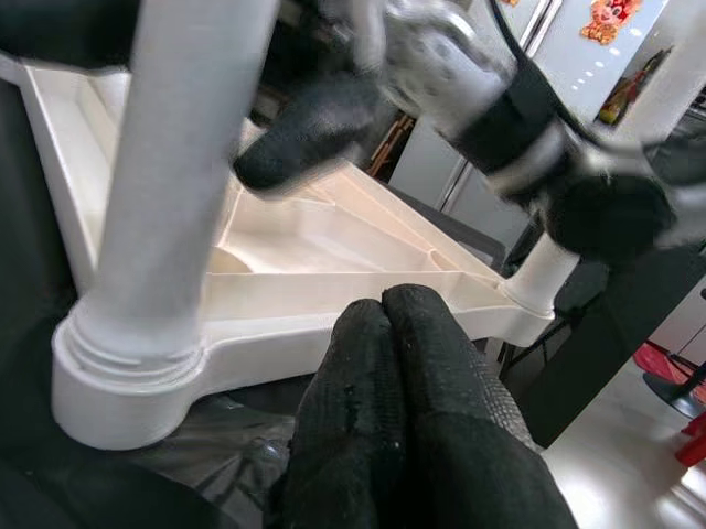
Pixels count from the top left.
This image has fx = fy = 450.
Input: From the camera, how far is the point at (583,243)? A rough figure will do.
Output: 26 cm
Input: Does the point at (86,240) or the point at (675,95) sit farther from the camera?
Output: the point at (675,95)
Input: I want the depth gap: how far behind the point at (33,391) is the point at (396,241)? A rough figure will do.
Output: 20 cm
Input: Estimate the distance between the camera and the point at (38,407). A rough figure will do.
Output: 18 cm
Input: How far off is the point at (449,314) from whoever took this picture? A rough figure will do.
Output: 9 cm
